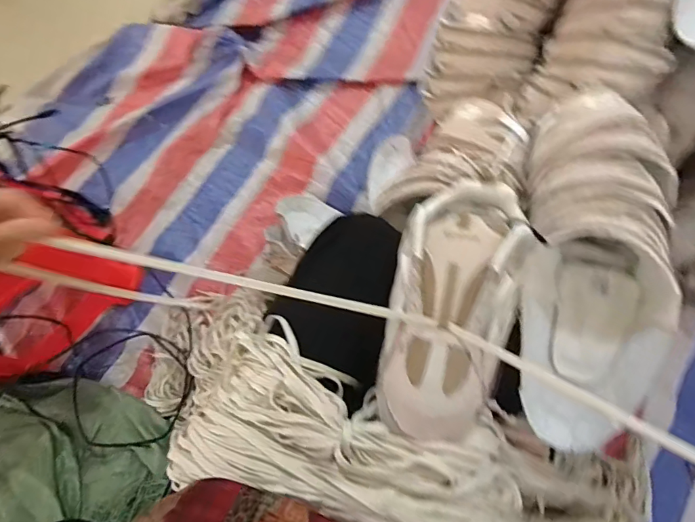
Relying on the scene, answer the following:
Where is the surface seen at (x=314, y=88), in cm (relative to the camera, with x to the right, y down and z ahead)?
(-7.0, -36.9, 96.2)

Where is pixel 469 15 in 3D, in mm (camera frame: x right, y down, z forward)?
(189, -381, 698)

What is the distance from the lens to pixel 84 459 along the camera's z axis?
0.72 meters

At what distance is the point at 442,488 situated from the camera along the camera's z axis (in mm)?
390

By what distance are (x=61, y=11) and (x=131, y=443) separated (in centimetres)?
129.2

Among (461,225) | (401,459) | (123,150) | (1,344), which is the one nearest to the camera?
(401,459)

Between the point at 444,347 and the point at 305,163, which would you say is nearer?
the point at 444,347

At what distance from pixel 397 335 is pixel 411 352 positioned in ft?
0.10

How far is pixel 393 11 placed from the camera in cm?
102.0

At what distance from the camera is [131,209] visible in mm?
885

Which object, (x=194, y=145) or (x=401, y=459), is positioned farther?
(x=194, y=145)

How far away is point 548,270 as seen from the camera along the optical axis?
531 millimetres

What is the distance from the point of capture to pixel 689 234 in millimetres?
712

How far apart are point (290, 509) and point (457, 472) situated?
0.490 feet

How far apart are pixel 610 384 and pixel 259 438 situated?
38.8 centimetres

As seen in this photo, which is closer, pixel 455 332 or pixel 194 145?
pixel 455 332

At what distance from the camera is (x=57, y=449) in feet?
2.39

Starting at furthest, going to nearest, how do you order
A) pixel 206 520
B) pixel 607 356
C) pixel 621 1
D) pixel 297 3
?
pixel 297 3
pixel 621 1
pixel 607 356
pixel 206 520

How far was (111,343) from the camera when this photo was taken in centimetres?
78.7

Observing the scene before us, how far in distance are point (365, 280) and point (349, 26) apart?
75.8 cm

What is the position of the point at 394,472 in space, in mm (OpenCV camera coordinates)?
(42, 186, 397)

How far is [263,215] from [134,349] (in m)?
0.34

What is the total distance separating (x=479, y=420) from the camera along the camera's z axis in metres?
0.43
